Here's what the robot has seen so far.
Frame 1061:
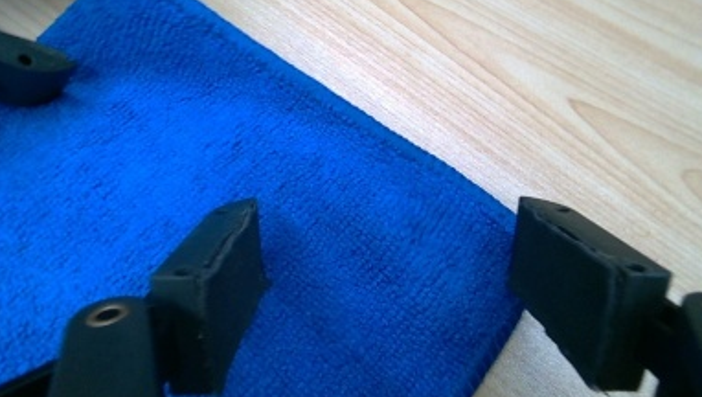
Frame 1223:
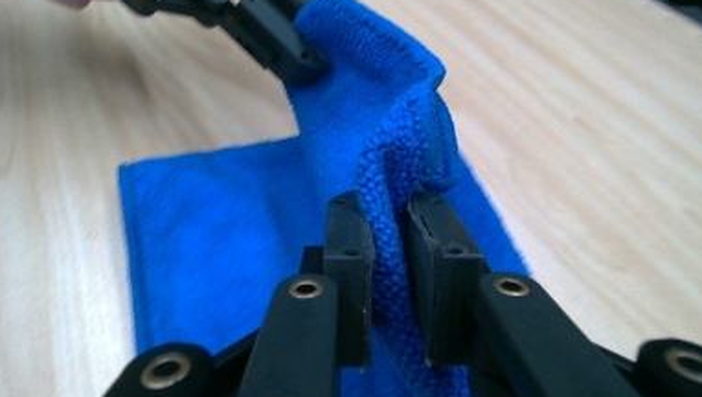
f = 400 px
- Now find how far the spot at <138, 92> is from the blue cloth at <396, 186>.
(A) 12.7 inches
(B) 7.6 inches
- B
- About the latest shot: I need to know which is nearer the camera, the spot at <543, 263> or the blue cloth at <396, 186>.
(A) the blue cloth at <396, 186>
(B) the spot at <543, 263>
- A
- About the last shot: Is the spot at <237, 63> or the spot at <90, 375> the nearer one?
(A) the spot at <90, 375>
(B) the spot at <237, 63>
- A
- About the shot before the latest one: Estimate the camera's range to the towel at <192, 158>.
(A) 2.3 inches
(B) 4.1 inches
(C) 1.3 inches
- B
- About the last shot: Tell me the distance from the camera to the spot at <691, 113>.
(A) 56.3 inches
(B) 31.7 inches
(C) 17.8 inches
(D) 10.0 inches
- D
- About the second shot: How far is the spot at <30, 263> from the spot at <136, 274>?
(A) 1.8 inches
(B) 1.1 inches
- A
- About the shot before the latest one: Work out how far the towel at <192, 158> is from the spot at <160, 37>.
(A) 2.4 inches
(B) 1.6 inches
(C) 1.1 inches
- B
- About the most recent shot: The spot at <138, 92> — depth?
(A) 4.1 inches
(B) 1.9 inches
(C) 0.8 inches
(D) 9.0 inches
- D
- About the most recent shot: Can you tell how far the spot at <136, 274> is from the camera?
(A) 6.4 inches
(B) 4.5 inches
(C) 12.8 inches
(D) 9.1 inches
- A
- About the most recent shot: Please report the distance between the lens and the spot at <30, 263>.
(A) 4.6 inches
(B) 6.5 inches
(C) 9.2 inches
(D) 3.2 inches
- B
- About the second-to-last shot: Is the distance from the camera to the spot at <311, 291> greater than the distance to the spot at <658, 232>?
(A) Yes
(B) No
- B
